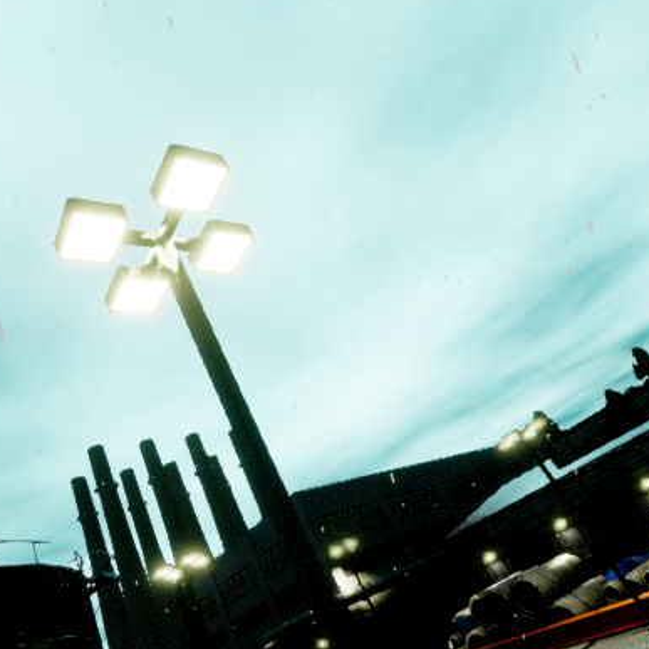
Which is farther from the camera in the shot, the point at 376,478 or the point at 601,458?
the point at 376,478

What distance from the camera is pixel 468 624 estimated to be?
3659 centimetres

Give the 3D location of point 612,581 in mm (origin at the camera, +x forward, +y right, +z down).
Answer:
(29510, 14808, 13598)

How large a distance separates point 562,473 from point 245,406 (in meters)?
37.2

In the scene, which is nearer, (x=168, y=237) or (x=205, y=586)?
(x=168, y=237)

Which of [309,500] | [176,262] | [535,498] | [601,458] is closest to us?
[176,262]

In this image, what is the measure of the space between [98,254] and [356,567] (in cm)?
3857

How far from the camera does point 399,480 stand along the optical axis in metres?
48.7

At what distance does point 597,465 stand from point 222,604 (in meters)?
33.5

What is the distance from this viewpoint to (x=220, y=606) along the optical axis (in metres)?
47.2

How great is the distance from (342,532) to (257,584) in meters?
9.83

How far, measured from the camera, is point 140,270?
22.3 ft

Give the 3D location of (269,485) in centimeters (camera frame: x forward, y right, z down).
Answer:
(487, -54, 151)

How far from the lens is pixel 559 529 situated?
121 feet

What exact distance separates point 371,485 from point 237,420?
4281 cm

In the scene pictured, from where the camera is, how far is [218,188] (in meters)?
6.23

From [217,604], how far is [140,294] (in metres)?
50.1

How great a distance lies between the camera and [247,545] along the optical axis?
146ft

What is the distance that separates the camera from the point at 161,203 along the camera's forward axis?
19.6 ft

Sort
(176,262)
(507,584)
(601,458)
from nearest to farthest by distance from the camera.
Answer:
(176,262)
(507,584)
(601,458)

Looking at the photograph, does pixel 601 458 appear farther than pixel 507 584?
Yes

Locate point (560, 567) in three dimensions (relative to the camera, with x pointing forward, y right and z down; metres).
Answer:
(32.59, 13.54, 14.39)

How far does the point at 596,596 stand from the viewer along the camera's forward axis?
3073 centimetres
